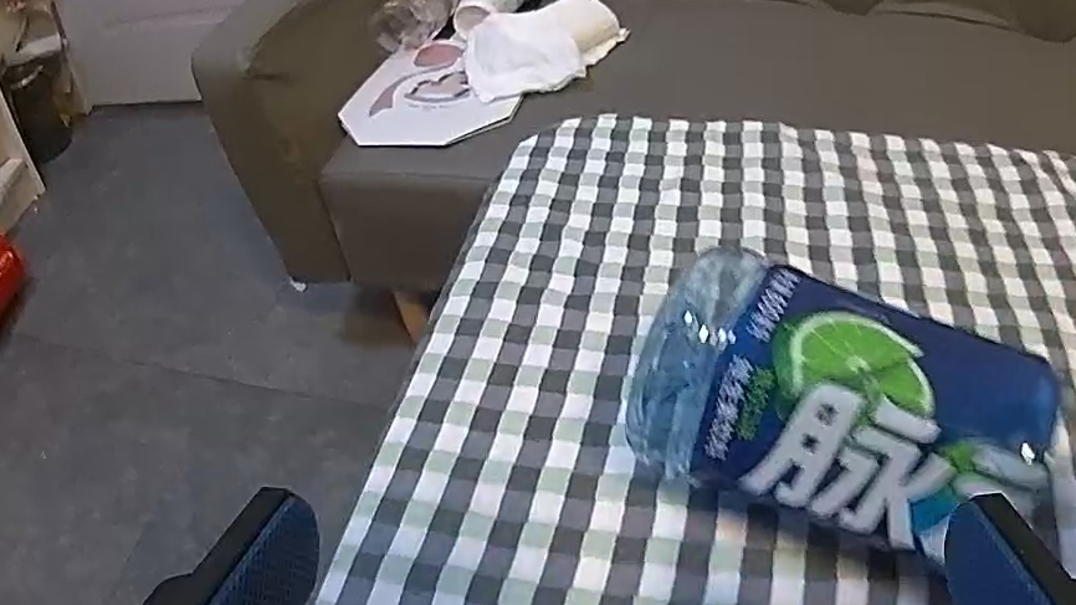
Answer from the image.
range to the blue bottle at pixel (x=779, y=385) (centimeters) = 18.3
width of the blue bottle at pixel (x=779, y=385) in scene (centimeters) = 5.8
